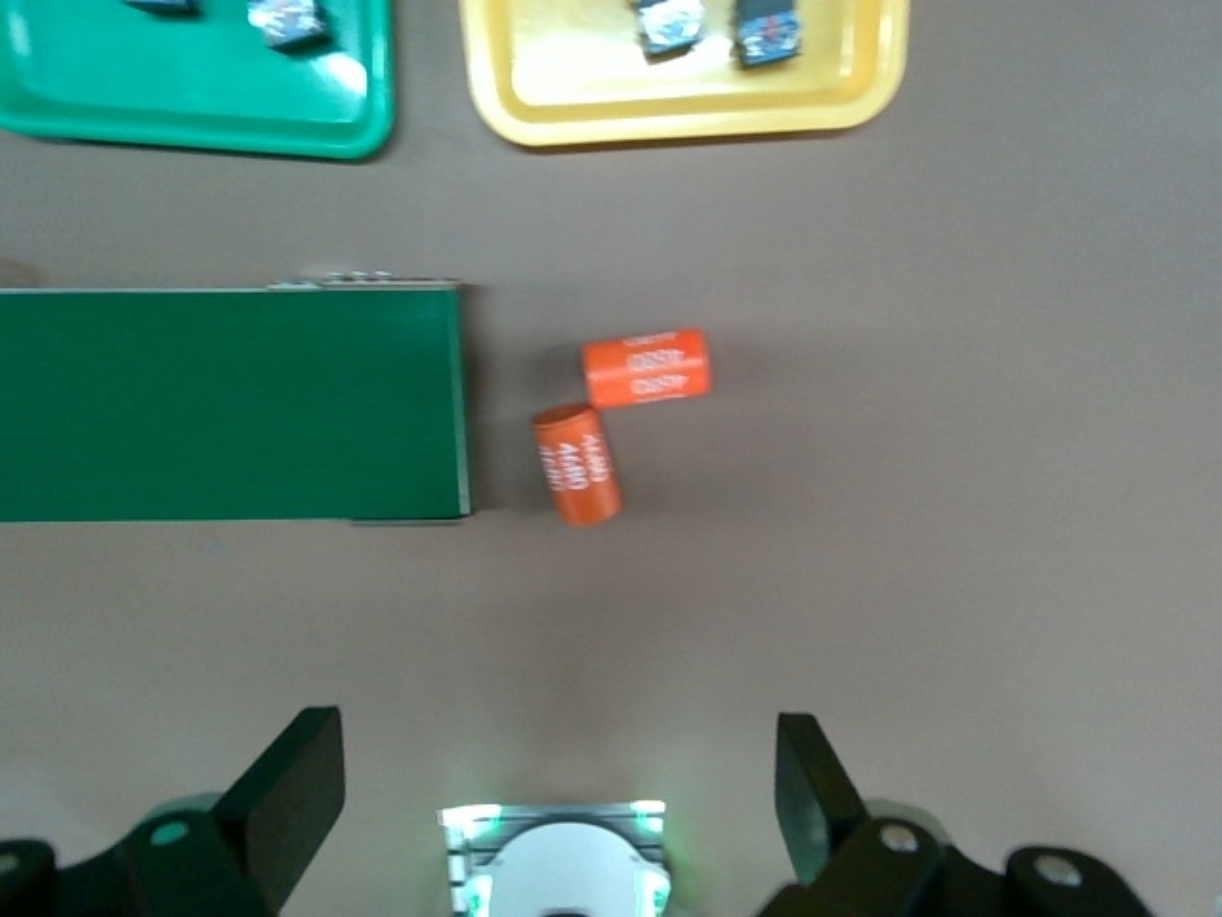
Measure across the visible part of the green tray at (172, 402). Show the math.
True size ≈ 14.8 cm
Edges: (232, 290), (235, 517)
Size in the image = √((235 - 232)² + (517 - 290)²) = 227 px
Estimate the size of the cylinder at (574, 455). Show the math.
True size ≈ 8.9 cm
Edges: (560, 405), (595, 525)
Size in the image = √((595 - 560)² + (525 - 405)²) = 125 px
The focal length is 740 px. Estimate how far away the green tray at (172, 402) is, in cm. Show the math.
Depth = focal length × true size / size in the image = 740 × 14.8 / 227 = 48.2 cm
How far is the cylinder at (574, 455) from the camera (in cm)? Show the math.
Depth = focal length × true size / size in the image = 740 × 8.9 / 125 = 52.7 cm
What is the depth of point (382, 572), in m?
0.582
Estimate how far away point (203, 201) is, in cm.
48.8
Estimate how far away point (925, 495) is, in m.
0.574
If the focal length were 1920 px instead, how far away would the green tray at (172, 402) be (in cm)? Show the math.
Depth = focal length × true size / size in the image = 1920 × 14.8 / 227 = 125.2 cm
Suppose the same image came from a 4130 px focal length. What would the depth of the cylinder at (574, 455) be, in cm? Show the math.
Depth = focal length × true size / size in the image = 4130 × 8.9 / 125 = 294.1 cm
